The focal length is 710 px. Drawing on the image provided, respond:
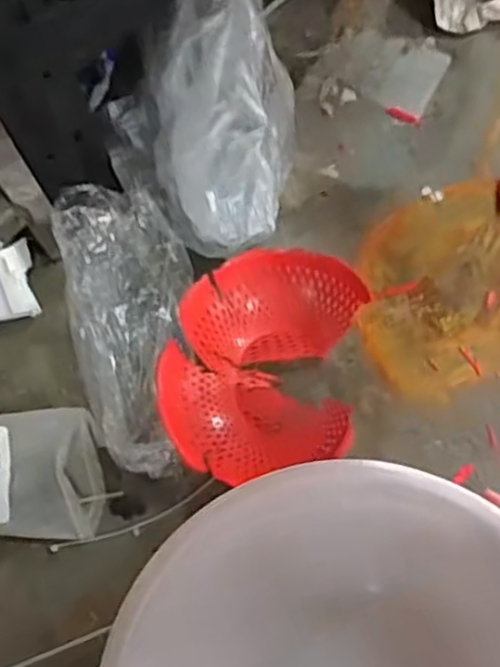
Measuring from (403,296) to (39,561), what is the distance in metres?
0.41

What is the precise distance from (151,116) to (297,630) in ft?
1.72

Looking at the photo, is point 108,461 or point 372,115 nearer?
point 108,461

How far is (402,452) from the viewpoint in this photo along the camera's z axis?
623 millimetres

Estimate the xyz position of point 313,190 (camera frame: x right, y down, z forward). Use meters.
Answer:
(0.067, -0.140, 0.762)

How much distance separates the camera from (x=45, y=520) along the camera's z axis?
24.65 inches

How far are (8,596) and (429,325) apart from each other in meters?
0.45

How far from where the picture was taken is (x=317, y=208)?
2.475ft

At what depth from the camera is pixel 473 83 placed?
2.603ft

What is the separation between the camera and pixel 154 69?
29.63 inches

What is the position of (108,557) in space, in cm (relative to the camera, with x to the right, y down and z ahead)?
(-12.3, 19.6, 61.3)

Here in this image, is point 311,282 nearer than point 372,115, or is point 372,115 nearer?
point 311,282

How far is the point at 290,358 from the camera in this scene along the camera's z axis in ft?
2.18

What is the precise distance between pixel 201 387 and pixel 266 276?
0.12 metres

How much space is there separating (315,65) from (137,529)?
1.712 ft

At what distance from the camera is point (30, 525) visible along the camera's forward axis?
2.056 ft

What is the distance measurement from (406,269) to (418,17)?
30.2 centimetres

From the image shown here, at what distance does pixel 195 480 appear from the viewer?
0.63 m

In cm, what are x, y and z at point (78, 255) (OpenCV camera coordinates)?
(-15.4, -6.5, 69.3)

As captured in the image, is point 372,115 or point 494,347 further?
point 372,115

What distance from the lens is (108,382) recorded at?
2.168 feet
